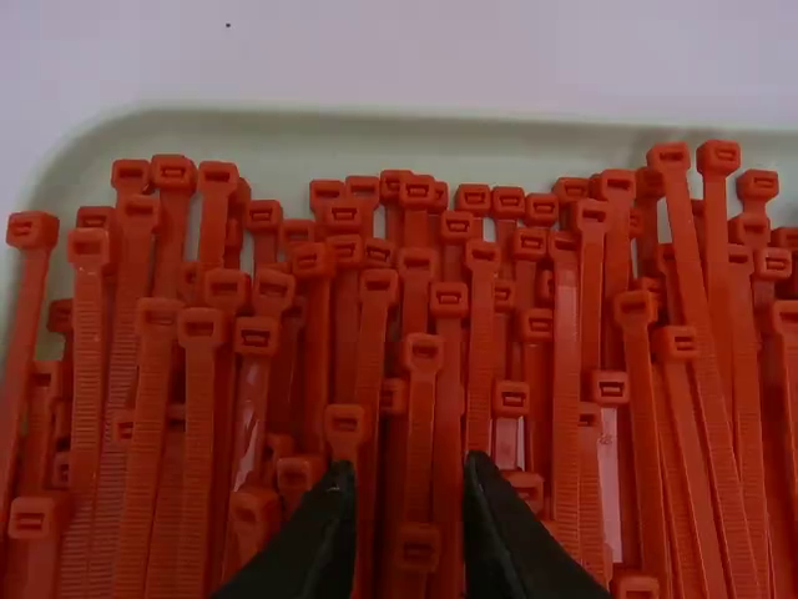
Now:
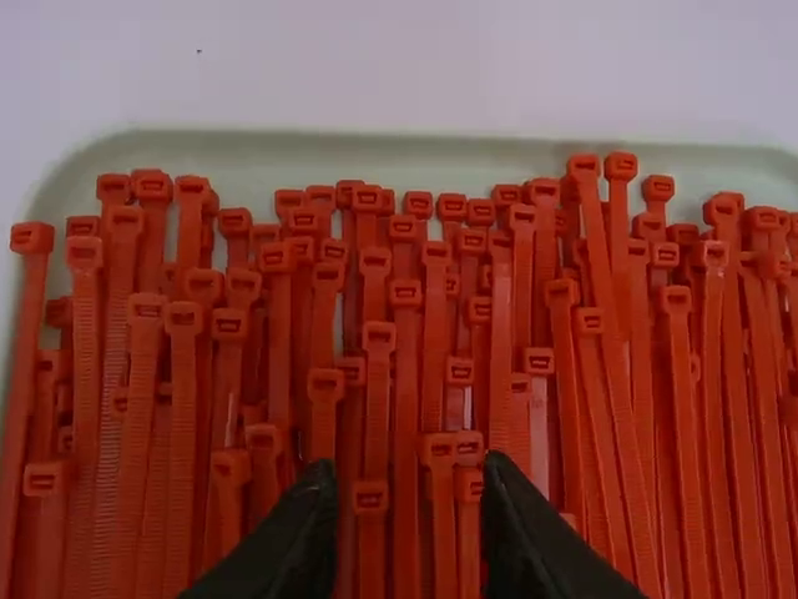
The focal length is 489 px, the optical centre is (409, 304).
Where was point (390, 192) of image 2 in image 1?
[443, 185]
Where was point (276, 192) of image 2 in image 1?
[311, 183]
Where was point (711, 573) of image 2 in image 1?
out of view
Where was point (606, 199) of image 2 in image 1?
[699, 196]
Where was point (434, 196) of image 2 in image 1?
[490, 190]
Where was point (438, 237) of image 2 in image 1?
[491, 238]
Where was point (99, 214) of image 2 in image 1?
[113, 204]
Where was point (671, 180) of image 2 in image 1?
[774, 175]
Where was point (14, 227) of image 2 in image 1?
[12, 217]
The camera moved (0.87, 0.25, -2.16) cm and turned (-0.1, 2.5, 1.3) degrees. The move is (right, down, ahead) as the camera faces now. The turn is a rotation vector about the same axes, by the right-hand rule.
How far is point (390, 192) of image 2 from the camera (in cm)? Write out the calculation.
Match in image 1: (443, 185)
Lens distortion: small
Corrected for the turn = (443, 185) rotated by (0.1, -2.5, -1.3) degrees = (419, 184)
Parallax in x = 419 - 390 = 29 px
Pixels from centre = 419 - 409 = 10 px
Depth = (focal length * move right - pixels from centre * move ahead) / parallax = (489 * 0.87 - 10 * (-2.16)) / 29 = (425.43 - (-21.6)) / 29 = 447.03 / 29 = 15.4 cm
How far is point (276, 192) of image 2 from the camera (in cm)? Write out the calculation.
Match in image 1: (311, 183)
Lens distortion: small
Corrected for the turn = (311, 183) rotated by (0.1, -2.5, -1.3) degrees = (286, 183)
Parallax in x = 286 - 276 = 10 px
Pixels from centre = 286 - 409 = -123 px
Depth = (focal length * move right - pixels from centre * move ahead) / parallax = (489 * 0.87 - (-123) * (-2.16)) / 10 = (425.43 - 265.68) / 10 = 159.75 / 10 = 16.0 cm
